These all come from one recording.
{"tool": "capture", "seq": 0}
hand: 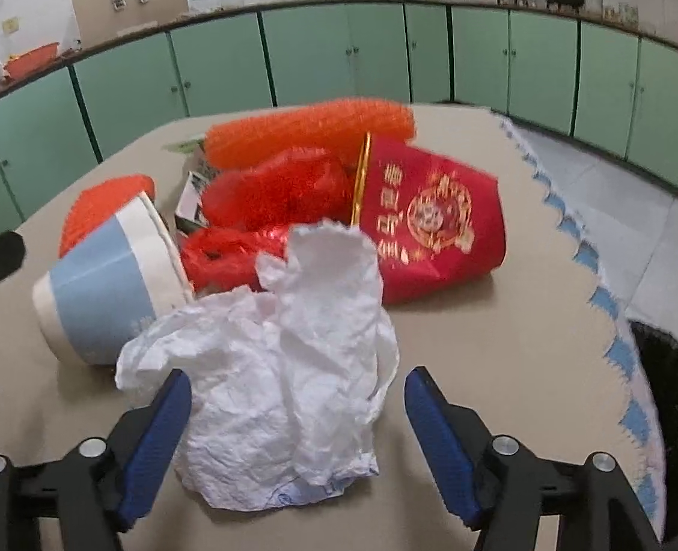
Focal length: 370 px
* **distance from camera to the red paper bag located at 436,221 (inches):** 7.1
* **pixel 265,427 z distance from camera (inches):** 4.1
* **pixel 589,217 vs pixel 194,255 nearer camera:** pixel 194,255
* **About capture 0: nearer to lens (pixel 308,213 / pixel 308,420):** pixel 308,420
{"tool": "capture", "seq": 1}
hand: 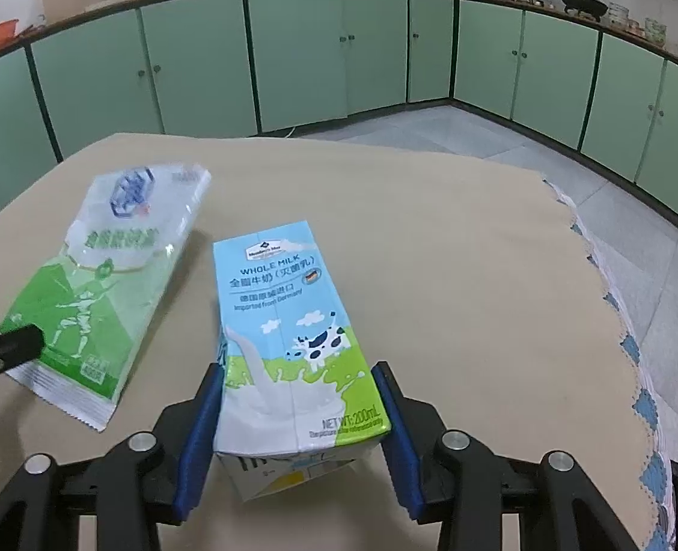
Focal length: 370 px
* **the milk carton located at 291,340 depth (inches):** 4.7
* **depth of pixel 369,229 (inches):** 9.2
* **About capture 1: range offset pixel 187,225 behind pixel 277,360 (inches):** 3.3
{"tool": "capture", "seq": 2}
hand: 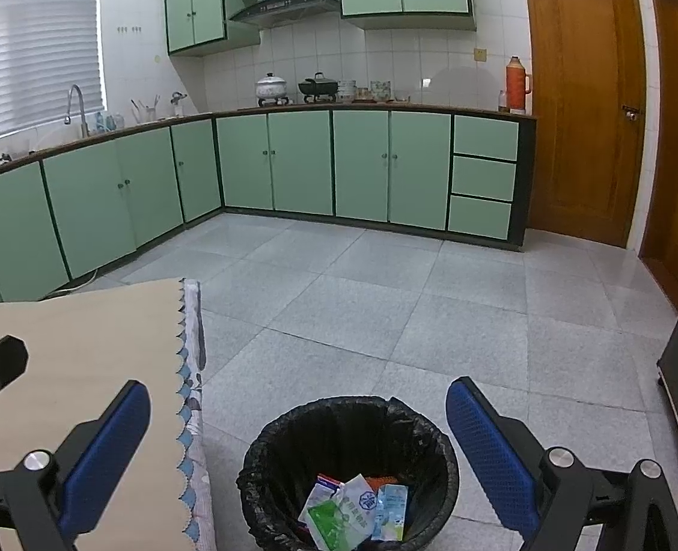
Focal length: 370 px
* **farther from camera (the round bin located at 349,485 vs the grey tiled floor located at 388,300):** grey tiled floor
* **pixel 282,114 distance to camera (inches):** 86.1
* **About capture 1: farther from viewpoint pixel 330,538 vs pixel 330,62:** pixel 330,62
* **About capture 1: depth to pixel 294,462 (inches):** 3.6
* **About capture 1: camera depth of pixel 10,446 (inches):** 4.3
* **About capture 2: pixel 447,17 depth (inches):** 66.8
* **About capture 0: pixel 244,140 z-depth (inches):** 8.2
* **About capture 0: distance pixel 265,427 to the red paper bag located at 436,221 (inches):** 5.0
